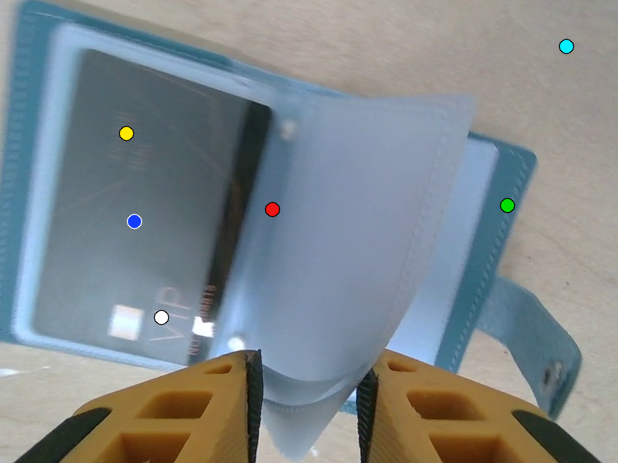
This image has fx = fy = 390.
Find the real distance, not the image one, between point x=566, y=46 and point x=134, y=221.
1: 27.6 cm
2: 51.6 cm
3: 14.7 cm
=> 3
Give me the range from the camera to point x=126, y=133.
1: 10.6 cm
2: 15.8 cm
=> 1
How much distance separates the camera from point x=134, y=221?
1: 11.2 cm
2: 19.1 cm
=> 1
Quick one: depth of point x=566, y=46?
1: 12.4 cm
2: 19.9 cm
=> 1
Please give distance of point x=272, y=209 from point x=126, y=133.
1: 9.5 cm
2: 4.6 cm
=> 2
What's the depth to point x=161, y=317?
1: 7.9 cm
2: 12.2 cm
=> 2
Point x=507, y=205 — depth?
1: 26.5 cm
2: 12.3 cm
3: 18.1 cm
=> 2
